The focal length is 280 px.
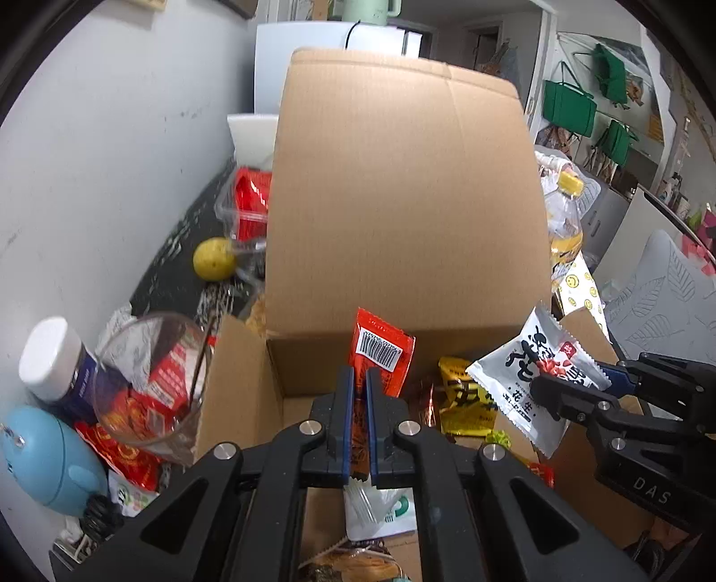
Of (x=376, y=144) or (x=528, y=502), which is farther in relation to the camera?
(x=376, y=144)

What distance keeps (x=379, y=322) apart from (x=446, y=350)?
91mm

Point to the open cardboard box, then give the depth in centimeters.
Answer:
(403, 179), 17.4 centimeters

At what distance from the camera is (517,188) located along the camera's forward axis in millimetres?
187

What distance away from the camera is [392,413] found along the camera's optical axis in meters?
0.088

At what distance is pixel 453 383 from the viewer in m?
0.201

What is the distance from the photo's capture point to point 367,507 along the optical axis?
0.152 metres

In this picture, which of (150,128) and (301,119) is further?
(150,128)

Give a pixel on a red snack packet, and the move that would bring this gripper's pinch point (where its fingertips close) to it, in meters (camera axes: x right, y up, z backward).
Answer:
(381, 352), offset (0.013, 0.010, -0.004)

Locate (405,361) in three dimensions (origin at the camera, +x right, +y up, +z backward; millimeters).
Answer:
(26, -31, -142)

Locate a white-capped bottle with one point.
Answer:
[49, 358]

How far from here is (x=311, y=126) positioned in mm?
165

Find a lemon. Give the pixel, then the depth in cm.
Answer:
[214, 264], 29.2 cm

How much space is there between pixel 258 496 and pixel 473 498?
0.196 feet

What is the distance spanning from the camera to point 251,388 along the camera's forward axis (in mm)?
135

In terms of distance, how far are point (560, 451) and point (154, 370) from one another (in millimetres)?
379

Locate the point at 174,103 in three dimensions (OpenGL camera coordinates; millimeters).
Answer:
(-346, 379, -330)

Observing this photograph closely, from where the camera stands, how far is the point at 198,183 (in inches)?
20.47

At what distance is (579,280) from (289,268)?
418mm

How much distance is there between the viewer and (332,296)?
171mm
